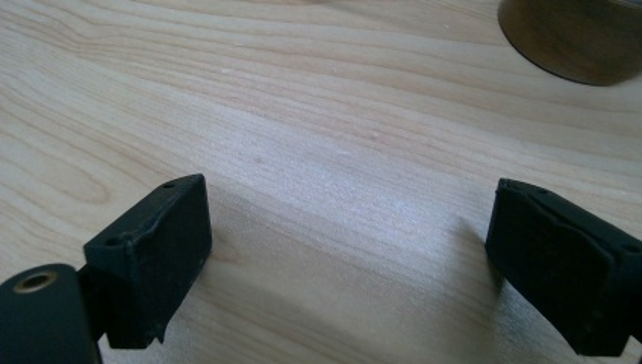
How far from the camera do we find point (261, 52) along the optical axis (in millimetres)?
136

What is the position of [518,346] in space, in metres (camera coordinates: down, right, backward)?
(0.044, 0.053, -0.088)

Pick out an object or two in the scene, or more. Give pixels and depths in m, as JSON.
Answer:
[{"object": "cup", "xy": [576, 38], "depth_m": 0.117}]

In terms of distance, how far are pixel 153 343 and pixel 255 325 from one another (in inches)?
1.08

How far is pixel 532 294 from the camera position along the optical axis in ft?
0.242

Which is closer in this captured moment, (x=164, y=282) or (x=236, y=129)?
(x=164, y=282)

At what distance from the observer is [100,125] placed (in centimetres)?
12.0

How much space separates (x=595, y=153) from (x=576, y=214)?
67 millimetres

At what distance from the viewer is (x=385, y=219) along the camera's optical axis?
0.341 ft

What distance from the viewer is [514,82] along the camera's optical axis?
129mm

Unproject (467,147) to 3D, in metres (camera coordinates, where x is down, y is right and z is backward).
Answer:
(-0.012, 0.052, -0.116)

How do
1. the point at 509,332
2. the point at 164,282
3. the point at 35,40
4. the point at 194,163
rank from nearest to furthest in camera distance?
1. the point at 164,282
2. the point at 509,332
3. the point at 194,163
4. the point at 35,40

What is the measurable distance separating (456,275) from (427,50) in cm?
9.2

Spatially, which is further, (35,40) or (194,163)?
(35,40)

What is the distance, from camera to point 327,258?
0.323 feet

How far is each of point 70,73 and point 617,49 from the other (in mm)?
204

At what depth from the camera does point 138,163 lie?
0.370 feet

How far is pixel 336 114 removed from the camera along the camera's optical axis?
4.81 inches
